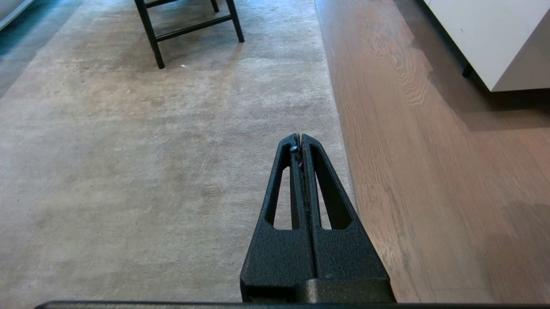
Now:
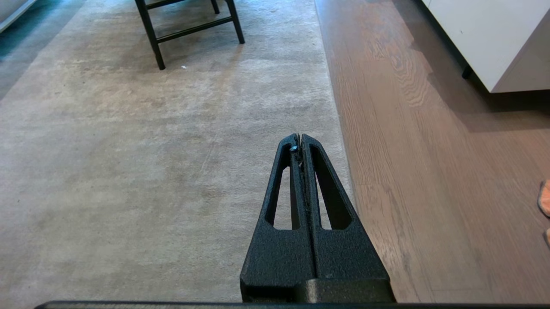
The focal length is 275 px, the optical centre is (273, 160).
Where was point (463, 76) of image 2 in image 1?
[463, 75]
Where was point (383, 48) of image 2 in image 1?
[383, 47]
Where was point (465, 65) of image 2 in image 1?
[466, 63]
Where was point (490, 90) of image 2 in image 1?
[490, 89]
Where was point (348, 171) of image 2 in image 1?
[348, 170]
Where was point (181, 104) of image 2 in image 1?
[181, 103]
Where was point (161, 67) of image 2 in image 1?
[161, 66]
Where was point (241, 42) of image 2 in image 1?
[241, 40]
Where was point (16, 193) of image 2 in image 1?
[15, 192]
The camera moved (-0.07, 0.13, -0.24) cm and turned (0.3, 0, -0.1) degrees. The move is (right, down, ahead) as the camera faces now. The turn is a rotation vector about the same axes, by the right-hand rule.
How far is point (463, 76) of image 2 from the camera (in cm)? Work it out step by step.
Match in image 1: (463, 75)
Lens distortion: small
Without the rotation = (463, 75) rotated by (-0.3, 0, 0.1) degrees = (463, 77)
Parallax in y = 77 - 76 = 1 px, too small to triangulate
Depth ≈ 111.0 cm
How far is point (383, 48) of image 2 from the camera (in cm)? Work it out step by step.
Match in image 1: (383, 47)
Lens distortion: small
Without the rotation = (383, 47) rotated by (-0.3, 0, 0.1) degrees = (383, 49)
Parallax in y = 49 - 48 = 1 px, too small to triangulate
Depth ≈ 125.8 cm
